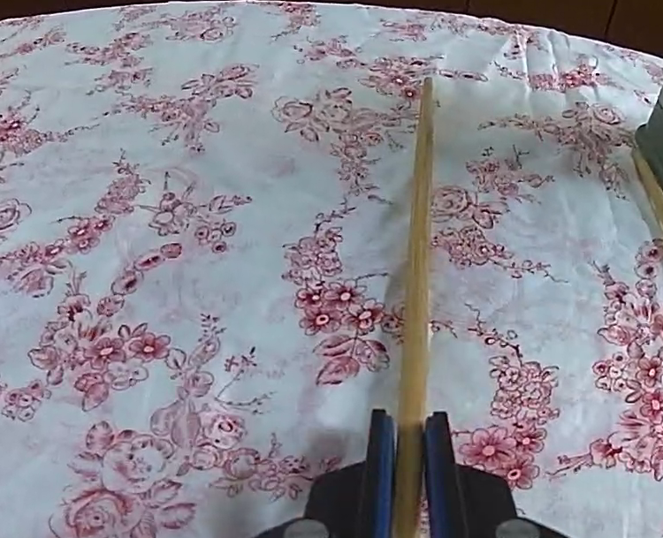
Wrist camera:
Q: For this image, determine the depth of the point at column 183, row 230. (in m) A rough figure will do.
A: Looks like 0.17 m.
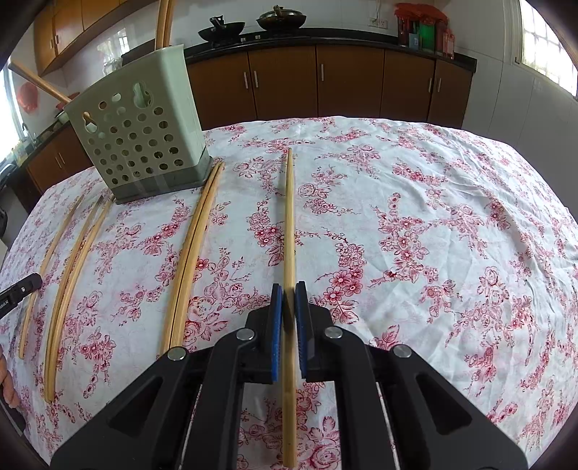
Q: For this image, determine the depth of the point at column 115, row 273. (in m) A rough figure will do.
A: Looks like 0.15 m.
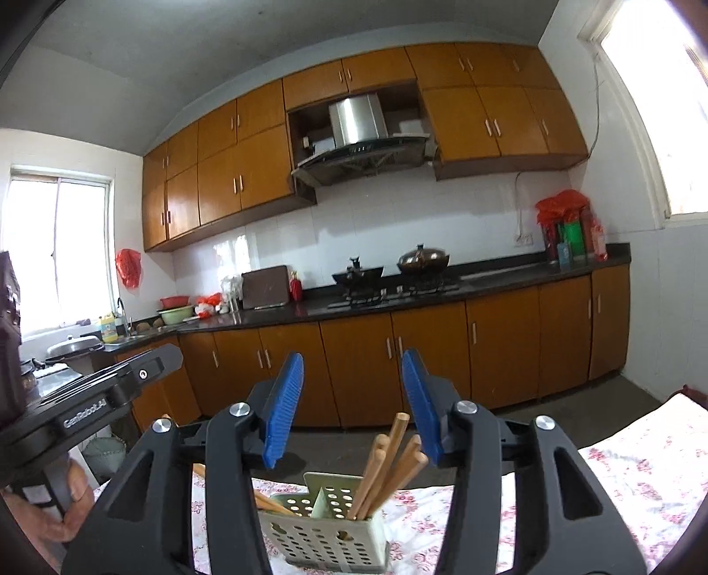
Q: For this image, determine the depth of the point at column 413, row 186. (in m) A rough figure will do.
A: Looks like 1.79 m.
